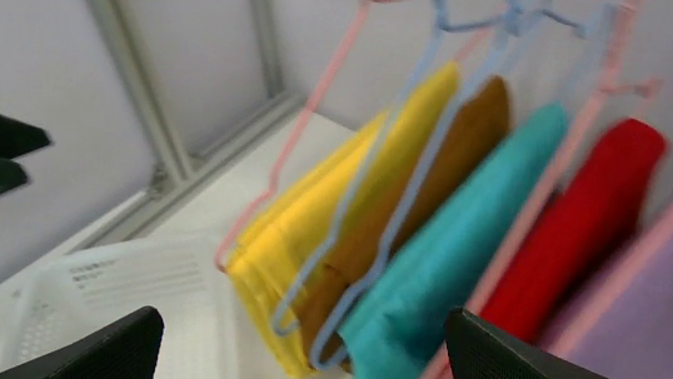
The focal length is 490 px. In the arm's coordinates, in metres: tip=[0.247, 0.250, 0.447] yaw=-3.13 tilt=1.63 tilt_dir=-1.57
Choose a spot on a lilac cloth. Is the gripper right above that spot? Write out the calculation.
Lilac cloth: at (634, 333)
Going straight down, the gripper lands: below the image
Error right in the image ≈ 0.185 m
Error up in the image ≈ 0.076 m
Image right, in the arm's axes = (cos(yaw), sin(yaw)) = (cos(-3.13), sin(-3.13)) = (-1.000, -0.012)
Image up, in the arm's axes = (-sin(yaw), cos(yaw)) = (0.012, -1.000)
Move = error right × image right + error up × image up = 0.185 × (-1.000, -0.012) + 0.076 × (0.012, -1.000) = (-0.184, -0.078) m
Goal = tip + move = (0.247, 0.250) + (-0.184, -0.078) = (0.063, 0.172) m
Distance to move = √((-0.184)² + (-0.078)²) = 0.200 m
Lined up (within 0.02 m)? 0.200 ≥ 0.02, so no
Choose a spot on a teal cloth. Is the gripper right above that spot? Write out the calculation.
Teal cloth: at (393, 333)
Going straight down, the gripper lands: below the image
Error right in the image ≈ 0.039 m
Error up in the image ≈ 0.090 m
Image right, in the arm's axes = (cos(yaw), sin(yaw)) = (cos(-3.13), sin(-3.13)) = (-1.000, -0.012)
Image up, in the arm's axes = (-sin(yaw), cos(yaw)) = (0.012, -1.000)
Move = error right × image right + error up × image up = 0.039 × (-1.000, -0.012) + 0.090 × (0.012, -1.000) = (-0.038, -0.090) m
Goal = tip + move = (0.247, 0.250) + (-0.038, -0.090) = (0.209, 0.160) m
Distance to move = √((-0.038)² + (-0.090)²) = 0.098 m
Lined up (within 0.02 m)? 0.098 ≥ 0.02, so no
